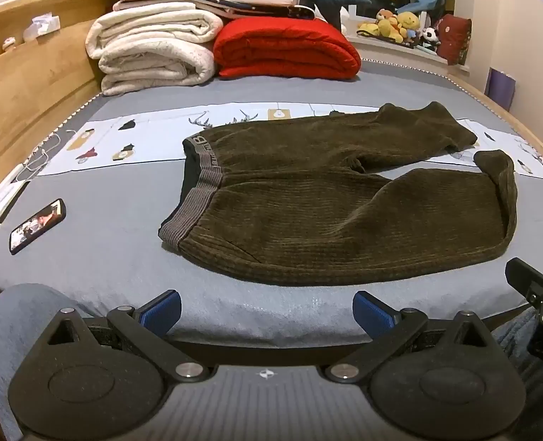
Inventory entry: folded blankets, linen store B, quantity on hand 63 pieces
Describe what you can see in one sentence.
A dark brownish-green garment is spread out in front of my two gripper jaws, with a phone off to the left and folded red and cream bedding and some plush toys behind it.
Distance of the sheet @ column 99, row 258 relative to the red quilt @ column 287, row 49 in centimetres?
89.0
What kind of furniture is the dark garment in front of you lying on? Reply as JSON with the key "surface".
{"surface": "bed"}
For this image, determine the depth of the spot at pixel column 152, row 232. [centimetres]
36.2
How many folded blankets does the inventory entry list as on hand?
63 pieces
